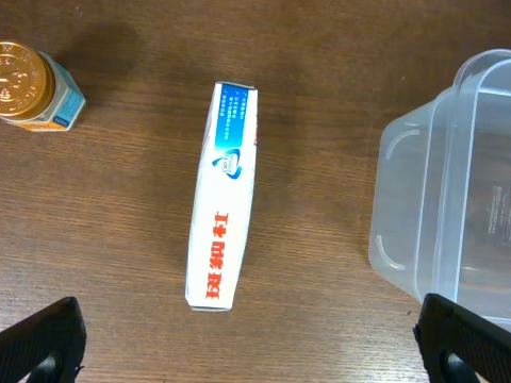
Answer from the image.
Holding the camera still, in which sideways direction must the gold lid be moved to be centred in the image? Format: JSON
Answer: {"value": "right"}
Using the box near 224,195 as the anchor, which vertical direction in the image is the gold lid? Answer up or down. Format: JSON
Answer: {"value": "up"}
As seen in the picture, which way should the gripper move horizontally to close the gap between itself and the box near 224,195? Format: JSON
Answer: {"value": "left"}
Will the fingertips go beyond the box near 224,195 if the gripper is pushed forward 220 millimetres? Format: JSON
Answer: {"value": true}
